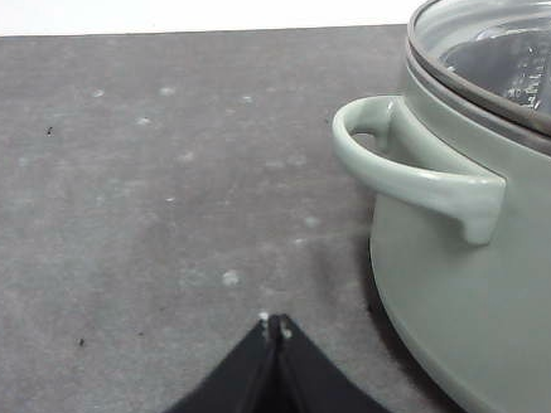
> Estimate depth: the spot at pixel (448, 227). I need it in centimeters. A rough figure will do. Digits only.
20
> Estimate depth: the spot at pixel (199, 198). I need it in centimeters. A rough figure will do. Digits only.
40
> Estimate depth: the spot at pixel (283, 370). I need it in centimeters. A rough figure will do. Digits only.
10
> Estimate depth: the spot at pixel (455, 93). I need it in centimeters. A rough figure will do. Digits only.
20
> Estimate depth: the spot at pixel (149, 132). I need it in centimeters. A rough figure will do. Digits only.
49
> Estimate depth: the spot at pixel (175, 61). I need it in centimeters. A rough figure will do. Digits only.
65
